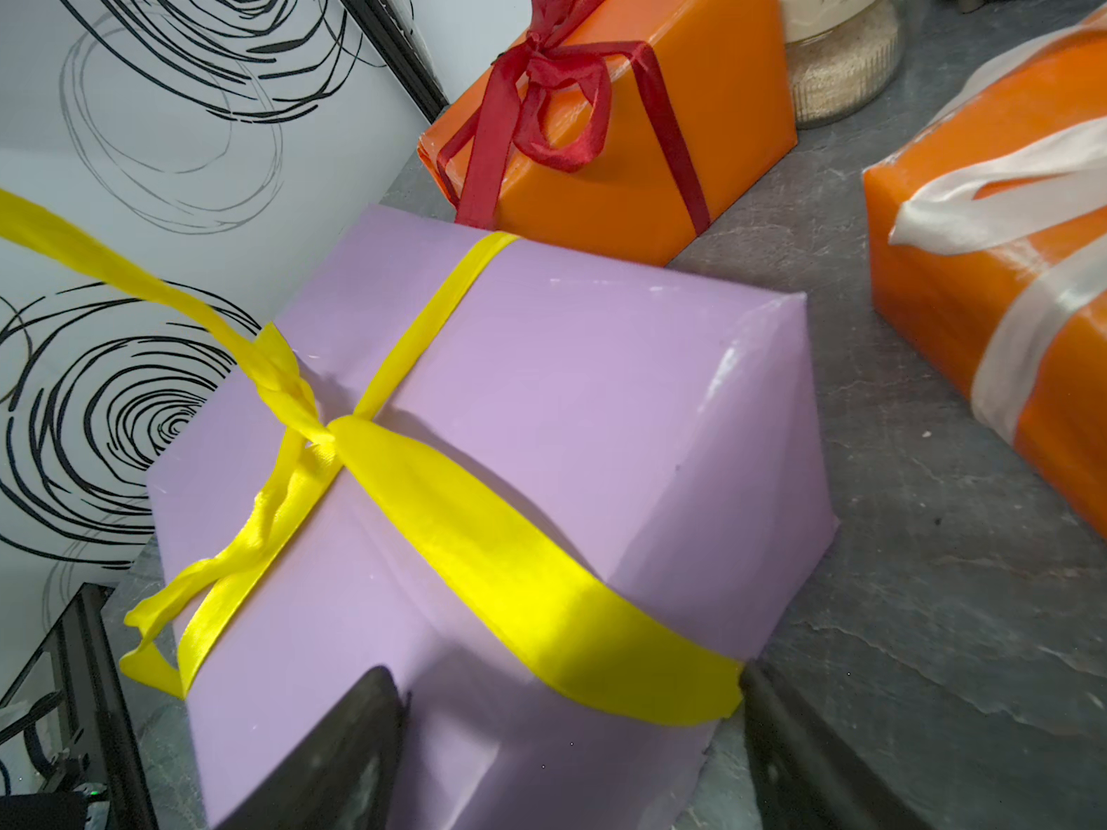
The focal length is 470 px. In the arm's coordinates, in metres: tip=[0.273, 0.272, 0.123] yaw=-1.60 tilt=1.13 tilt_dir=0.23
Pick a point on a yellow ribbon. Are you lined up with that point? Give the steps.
Yellow ribbon: at (586, 641)
Spot straight below the gripper: (572, 687)
Gap right in the image ≈ 0.008 m
Gap up in the image ≈ 0.006 m
Image right, in the arm's axes = (cos(yaw), sin(yaw)) = (cos(-1.60), sin(-1.60)) = (-0.029, -1.000)
Image up, in the arm's axes = (-sin(yaw), cos(yaw)) = (1.000, -0.029)
Move = gap right × image right + gap up × image up = 0.008 × (-0.029, -1.000) + 0.006 × (1.000, -0.029) = (0.006, -0.008) m
New position = tip + move = (0.273, 0.272) + (0.006, -0.008) = (0.279, 0.264) m
Distance to move = √(0.006² + (-0.008)²) = 0.010 m
Lined up (within 0.02 m)? 0.010 < 0.02, so yes
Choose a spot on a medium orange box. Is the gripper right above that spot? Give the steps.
Medium orange box: at (614, 212)
Spot straight below the gripper: (572, 687)
Gap right in the image ≈ -0.003 m
Gap up in the image ≈ 0.225 m
Image right, in the arm's axes = (cos(yaw), sin(yaw)) = (cos(-1.60), sin(-1.60)) = (-0.029, -1.000)
Image up, in the arm's axes = (-sin(yaw), cos(yaw)) = (1.000, -0.029)
Move = gap right × image right + gap up × image up = -0.003 × (-0.029, -1.000) + 0.225 × (1.000, -0.029) = (0.225, -0.004) m
New position = tip + move = (0.273, 0.272) + (0.225, -0.004) = (0.498, 0.268) m
Distance to move = √(0.225² + (-0.004)²) = 0.225 m
Lined up (within 0.02 m)? 0.225 ≥ 0.02, so no
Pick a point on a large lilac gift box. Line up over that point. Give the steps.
Large lilac gift box: at (614, 387)
Spot straight below the gripper: (572, 687)
Gap right in the image ≈ 0.019 m
Gap up in the image ≈ 0.056 m
Image right, in the arm's axes = (cos(yaw), sin(yaw)) = (cos(-1.60), sin(-1.60)) = (-0.029, -1.000)
Image up, in the arm's axes = (-sin(yaw), cos(yaw)) = (1.000, -0.029)
Move = gap right × image right + gap up × image up = 0.019 × (-0.029, -1.000) + 0.056 × (1.000, -0.029) = (0.055, -0.021) m
New position = tip + move = (0.273, 0.272) + (0.055, -0.021) = (0.328, 0.251) m
Distance to move = √(0.055² + (-0.021)²) = 0.059 m
Lined up before moving (within 0.02 m)? 0.059 ≥ 0.02, so no
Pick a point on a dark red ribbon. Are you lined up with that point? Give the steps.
Dark red ribbon: at (507, 120)
Spot straight below the gripper: (572, 687)
Gap right in the image ≈ -0.034 m
Gap up in the image ≈ 0.238 m
Image right, in the arm's axes = (cos(yaw), sin(yaw)) = (cos(-1.60), sin(-1.60)) = (-0.029, -1.000)
Image up, in the arm's axes = (-sin(yaw), cos(yaw)) = (1.000, -0.029)
Move = gap right × image right + gap up × image up = -0.034 × (-0.029, -1.000) + 0.238 × (1.000, -0.029) = (0.239, 0.027) m
New position = tip + move = (0.273, 0.272) + (0.239, 0.027) = (0.512, 0.299) m
Distance to move = √(0.239² + 0.027²) = 0.241 m
Lined up (within 0.02 m)? 0.241 ≥ 0.02, so no
